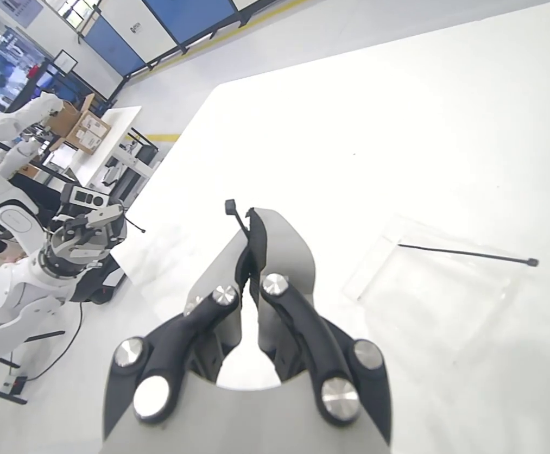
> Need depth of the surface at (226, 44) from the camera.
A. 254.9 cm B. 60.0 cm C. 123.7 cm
A.
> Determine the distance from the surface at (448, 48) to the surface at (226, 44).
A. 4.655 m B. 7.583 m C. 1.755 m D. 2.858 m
D.
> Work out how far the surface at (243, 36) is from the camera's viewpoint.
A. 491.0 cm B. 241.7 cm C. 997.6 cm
B.
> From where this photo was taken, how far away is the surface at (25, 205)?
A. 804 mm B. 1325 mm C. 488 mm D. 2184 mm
B.
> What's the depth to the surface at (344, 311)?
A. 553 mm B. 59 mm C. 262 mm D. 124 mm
C.
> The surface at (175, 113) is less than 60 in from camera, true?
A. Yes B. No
B.
